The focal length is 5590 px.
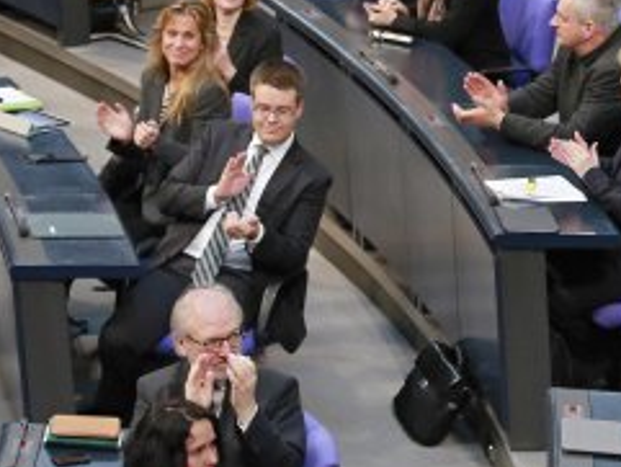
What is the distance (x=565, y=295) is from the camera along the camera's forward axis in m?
17.8

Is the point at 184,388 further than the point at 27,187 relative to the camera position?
No

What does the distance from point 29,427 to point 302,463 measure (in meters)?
1.04

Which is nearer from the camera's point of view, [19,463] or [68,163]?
[19,463]

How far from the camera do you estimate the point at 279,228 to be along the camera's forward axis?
18.1 metres

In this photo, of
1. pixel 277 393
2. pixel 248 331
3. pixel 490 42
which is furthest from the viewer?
pixel 490 42

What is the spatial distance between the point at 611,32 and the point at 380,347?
4.94 ft

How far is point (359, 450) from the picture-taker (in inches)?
720

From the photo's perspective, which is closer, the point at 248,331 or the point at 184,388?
the point at 184,388

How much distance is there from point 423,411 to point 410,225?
1.68 meters

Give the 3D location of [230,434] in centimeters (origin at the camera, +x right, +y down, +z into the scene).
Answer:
(-21, 52, 1454)

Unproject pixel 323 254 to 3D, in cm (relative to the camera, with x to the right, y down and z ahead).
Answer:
(5, 8, 2165)

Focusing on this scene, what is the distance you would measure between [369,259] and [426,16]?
1170 mm

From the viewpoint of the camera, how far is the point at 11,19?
26384mm

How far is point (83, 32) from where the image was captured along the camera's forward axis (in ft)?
83.4

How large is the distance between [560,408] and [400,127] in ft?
14.5

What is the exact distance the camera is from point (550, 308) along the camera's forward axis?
58.7 ft

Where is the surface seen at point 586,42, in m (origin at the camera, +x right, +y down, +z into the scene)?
(0.95, -0.65, 19.18)

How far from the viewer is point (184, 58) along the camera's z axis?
18841 millimetres

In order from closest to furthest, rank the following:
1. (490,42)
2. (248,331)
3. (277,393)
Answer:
1. (277,393)
2. (248,331)
3. (490,42)

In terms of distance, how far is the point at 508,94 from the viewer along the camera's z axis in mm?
20133

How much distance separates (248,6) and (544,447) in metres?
3.08

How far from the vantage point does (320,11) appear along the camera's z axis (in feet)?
72.8
